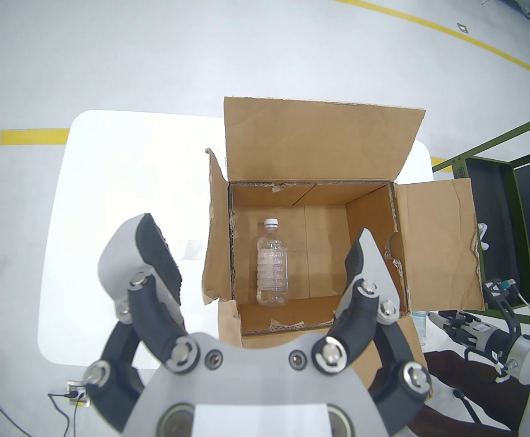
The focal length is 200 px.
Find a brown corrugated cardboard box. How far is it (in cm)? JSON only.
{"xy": [321, 167], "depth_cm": 32.4}
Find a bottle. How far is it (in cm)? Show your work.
Pixel: (273, 286)
Edges: (257, 262), (286, 262)
Size in the image = 286 − 257 = 29 px
True size ≈ 6.2 cm
Distance from the camera = focal length × true size / size in the image = 200 × 6.2 / 29 = 42.8 cm
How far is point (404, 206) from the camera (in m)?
0.350
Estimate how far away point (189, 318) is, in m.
0.423
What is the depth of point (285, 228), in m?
0.480
